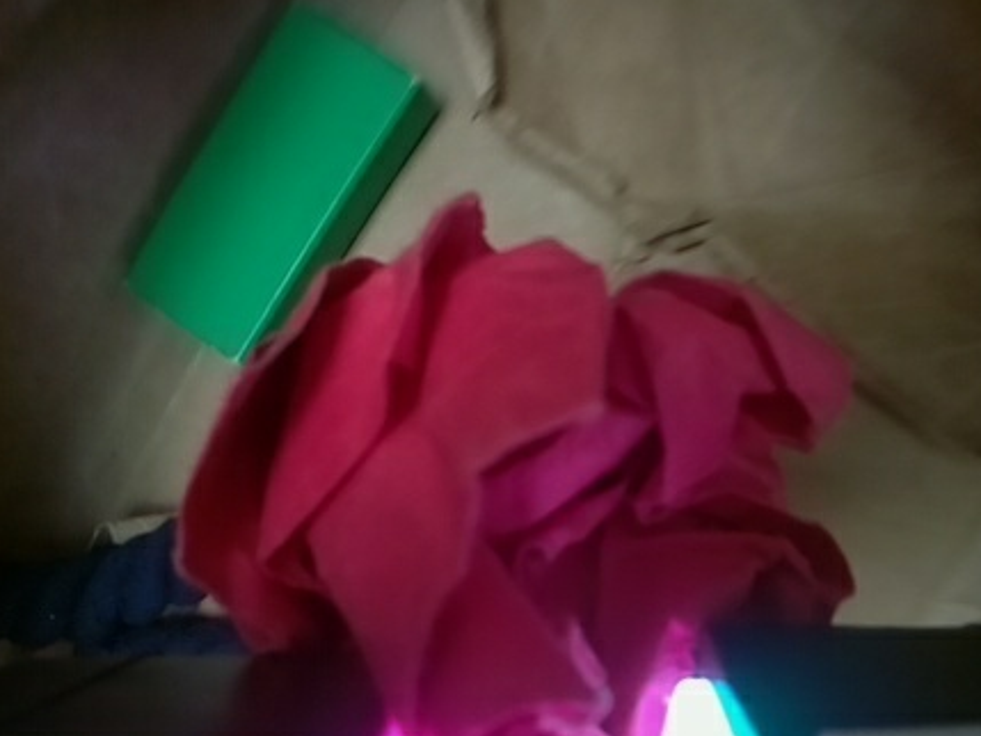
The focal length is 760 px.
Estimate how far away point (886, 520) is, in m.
0.151
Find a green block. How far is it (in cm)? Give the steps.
Position in the image: (325, 122)
Edges: (187, 328), (371, 49)
Size in the image = √((371 − 187)² + (328 − 49)²) = 334 px
True size ≈ 6.1 cm
Depth = focal length × true size ÷ size in the image = 760 × 6.1 ÷ 334 = 13.9 cm
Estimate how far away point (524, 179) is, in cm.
14.7
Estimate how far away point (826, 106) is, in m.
0.141
